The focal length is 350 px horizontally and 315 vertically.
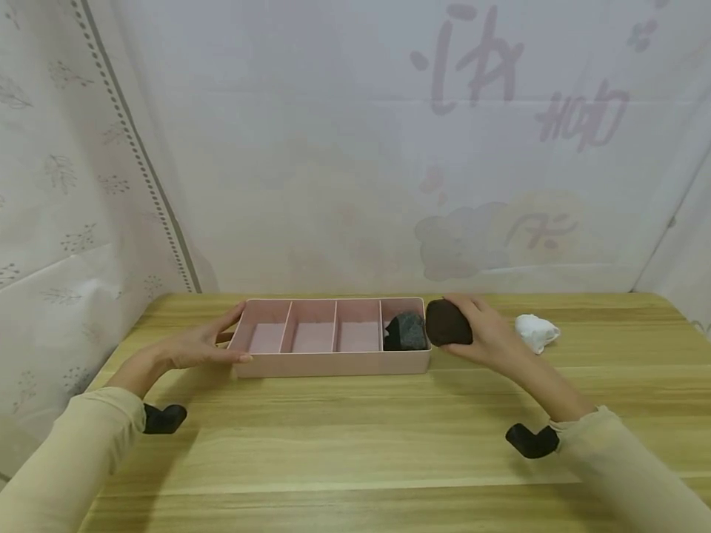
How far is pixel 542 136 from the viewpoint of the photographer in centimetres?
47.5

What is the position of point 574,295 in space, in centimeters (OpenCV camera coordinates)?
(44.5, 6.7, 66.4)

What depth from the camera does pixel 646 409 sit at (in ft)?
1.52

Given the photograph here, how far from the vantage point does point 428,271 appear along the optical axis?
0.62 metres

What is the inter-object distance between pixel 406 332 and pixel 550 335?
0.803 feet

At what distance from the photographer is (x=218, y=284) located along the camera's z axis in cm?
66.7

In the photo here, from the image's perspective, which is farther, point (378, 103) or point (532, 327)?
point (532, 327)

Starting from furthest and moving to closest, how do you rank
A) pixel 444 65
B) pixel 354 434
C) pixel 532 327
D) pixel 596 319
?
1. pixel 596 319
2. pixel 532 327
3. pixel 354 434
4. pixel 444 65

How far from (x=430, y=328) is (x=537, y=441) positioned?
0.18m

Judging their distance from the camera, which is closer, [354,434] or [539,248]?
[354,434]

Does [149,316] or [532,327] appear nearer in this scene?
[532,327]

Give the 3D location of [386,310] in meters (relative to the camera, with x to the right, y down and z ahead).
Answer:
(0.053, 0.083, 0.573)

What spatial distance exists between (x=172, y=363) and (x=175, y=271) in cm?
25.7

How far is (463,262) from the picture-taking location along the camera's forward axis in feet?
2.00

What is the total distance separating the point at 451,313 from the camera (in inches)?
17.03

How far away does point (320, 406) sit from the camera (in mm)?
493

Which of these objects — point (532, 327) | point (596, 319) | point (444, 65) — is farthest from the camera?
point (596, 319)

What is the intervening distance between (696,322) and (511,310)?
0.33 metres

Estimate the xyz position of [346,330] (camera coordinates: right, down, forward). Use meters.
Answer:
(-0.014, 0.122, 0.593)

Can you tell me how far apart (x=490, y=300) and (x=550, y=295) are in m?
0.13

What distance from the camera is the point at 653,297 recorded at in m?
0.64

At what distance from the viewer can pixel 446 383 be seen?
1.755 feet

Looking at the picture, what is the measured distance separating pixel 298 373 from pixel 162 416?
183 millimetres
